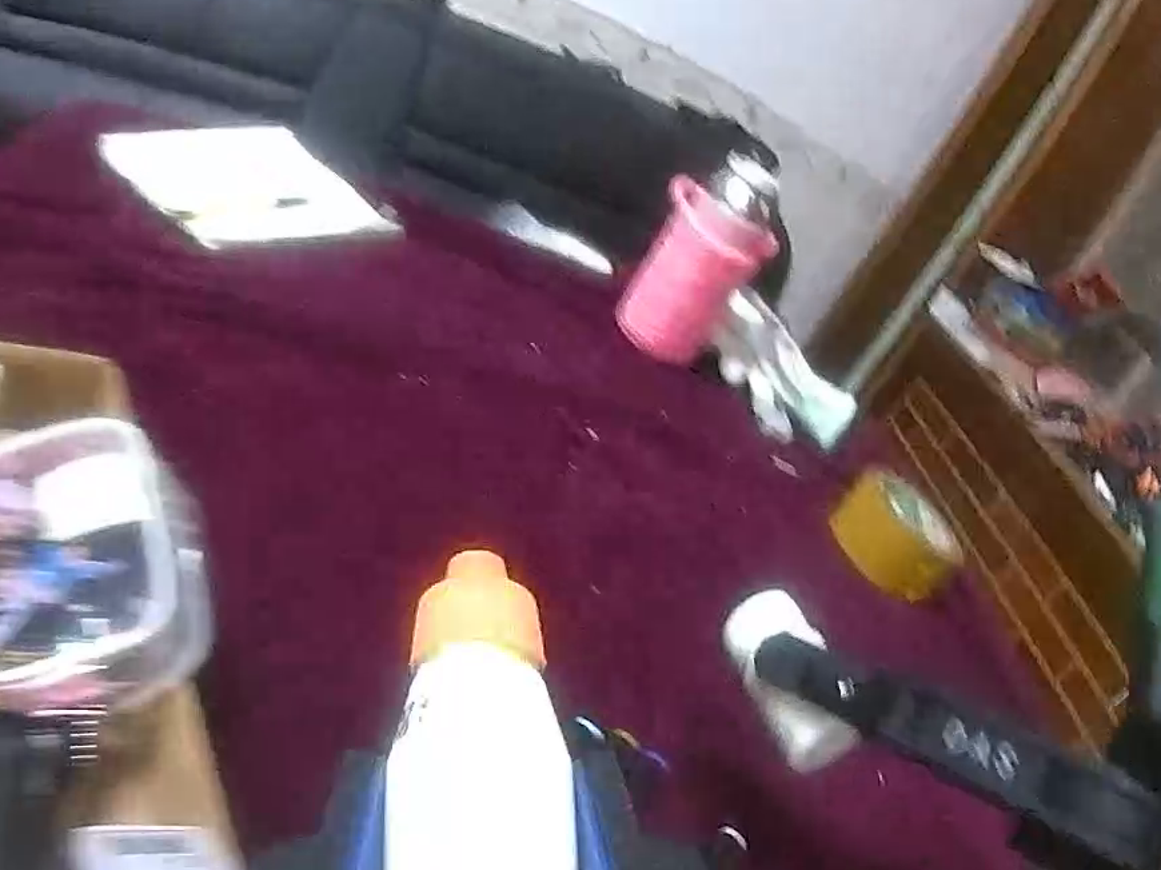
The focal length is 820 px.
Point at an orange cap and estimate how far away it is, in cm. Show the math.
Pixel: (479, 602)
Endpoints: (416, 605), (536, 608)
Apparent size = sqrt((536 - 416)^2 + (608 - 605)^2) = 120 px
Physical size ≈ 1.9 cm
Depth = focal length * physical size / apparent size = 820 * 1.9 / 120 = 13.0 cm
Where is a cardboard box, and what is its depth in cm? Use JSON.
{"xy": [167, 777], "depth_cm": 21.9}
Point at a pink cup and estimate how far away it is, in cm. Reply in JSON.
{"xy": [709, 247], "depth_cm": 61.9}
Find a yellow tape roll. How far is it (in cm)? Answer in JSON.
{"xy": [894, 535], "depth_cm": 56.7}
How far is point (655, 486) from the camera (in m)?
0.523
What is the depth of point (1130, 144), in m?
1.161
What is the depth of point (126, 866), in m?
0.167
